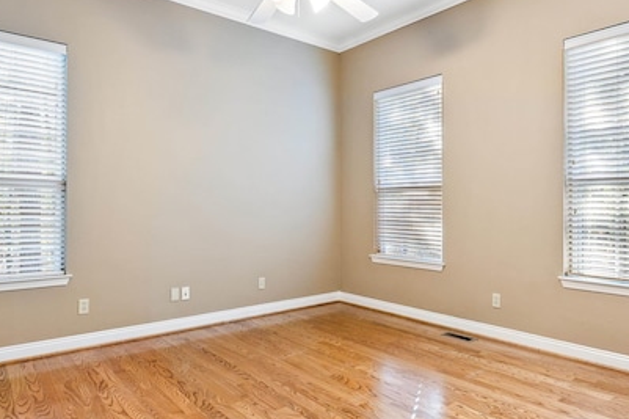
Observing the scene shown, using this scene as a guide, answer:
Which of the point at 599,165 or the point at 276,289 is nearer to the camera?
the point at 599,165

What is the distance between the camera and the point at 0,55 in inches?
130

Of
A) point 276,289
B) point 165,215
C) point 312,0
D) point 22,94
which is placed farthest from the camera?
point 276,289

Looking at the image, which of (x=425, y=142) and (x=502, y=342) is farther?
(x=425, y=142)

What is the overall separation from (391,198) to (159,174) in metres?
2.33

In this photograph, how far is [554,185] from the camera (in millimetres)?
3391

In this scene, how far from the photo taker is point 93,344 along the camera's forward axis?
3659 mm

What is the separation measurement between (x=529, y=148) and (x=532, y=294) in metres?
1.17

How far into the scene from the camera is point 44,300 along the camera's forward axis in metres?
3.47

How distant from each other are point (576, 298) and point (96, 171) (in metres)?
3.86

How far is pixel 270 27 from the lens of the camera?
4.71m

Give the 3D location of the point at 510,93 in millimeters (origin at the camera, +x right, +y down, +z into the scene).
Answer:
(1623, -956, 3661)

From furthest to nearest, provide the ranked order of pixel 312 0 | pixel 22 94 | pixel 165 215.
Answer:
pixel 165 215
pixel 22 94
pixel 312 0

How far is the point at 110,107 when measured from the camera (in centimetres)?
375

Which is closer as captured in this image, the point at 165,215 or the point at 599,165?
the point at 599,165

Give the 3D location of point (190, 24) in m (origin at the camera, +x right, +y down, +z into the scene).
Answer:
(-1.13, -1.70, 4.18)

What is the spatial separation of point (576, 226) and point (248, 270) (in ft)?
9.75

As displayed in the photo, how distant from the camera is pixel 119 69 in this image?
12.5ft

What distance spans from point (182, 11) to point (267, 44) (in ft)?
3.01

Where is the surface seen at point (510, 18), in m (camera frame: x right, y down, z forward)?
(1.62, -1.58, 3.67)

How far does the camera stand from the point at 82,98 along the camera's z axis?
11.9 feet

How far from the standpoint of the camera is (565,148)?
131 inches

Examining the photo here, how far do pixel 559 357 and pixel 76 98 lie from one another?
4.23m
